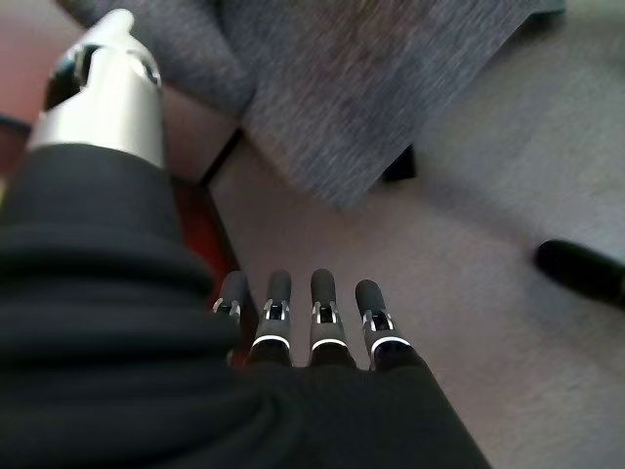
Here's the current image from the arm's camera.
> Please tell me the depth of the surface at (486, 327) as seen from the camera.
0.581 meters.
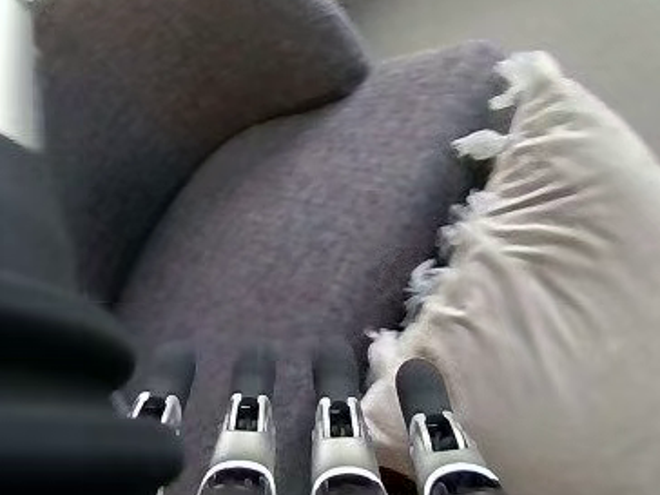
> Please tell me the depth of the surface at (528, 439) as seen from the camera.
0.499 meters.
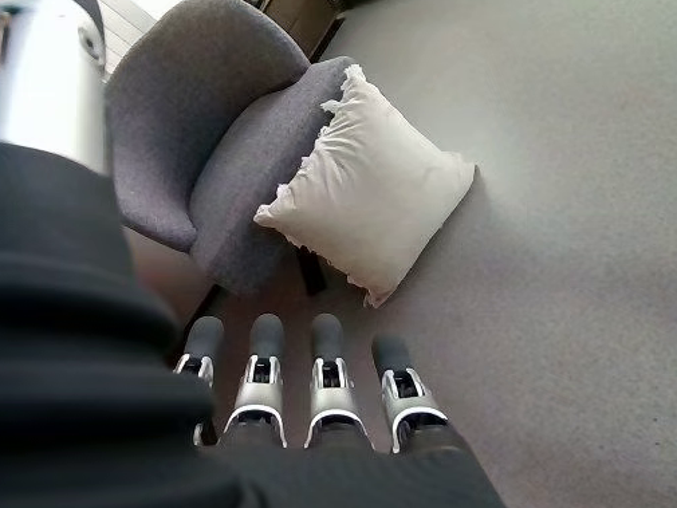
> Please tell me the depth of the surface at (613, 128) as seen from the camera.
0.973 meters.
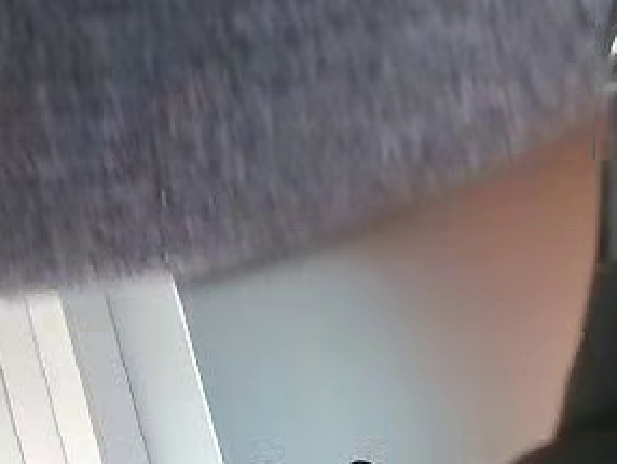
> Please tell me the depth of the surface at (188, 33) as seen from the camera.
0.364 meters.
